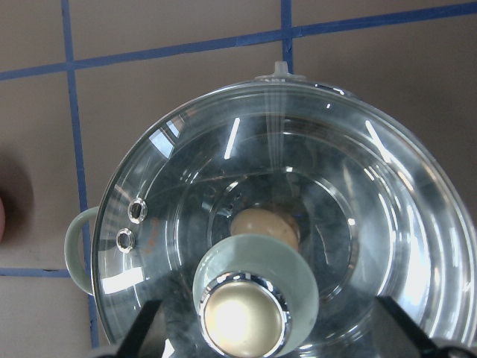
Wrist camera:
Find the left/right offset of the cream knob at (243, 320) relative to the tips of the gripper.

left by 0.4 in

